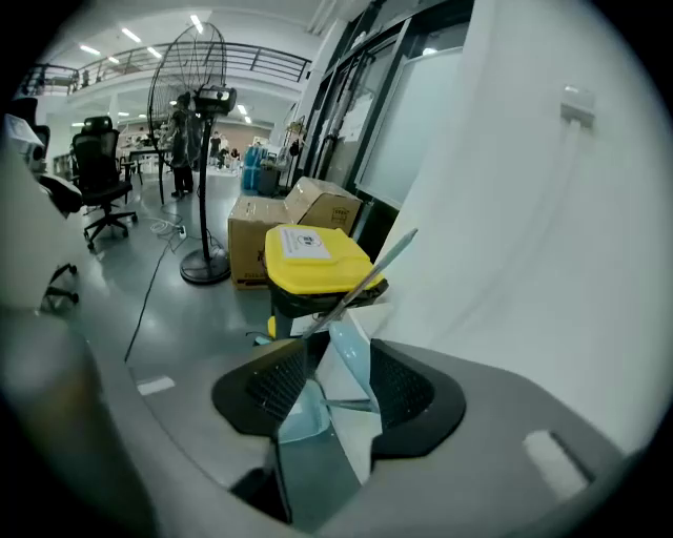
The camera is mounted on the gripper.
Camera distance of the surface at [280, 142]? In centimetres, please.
It's about 322.7 centimeters away.
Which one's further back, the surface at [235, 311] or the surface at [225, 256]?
It would be the surface at [225, 256].
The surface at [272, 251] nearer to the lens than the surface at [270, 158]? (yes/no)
Yes.
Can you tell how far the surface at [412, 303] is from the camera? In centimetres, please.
About 46.6 centimeters from the camera.
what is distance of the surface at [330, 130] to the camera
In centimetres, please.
159.6 centimeters or so.
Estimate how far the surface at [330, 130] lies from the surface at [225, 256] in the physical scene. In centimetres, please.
That's roughly 183.9 centimeters.
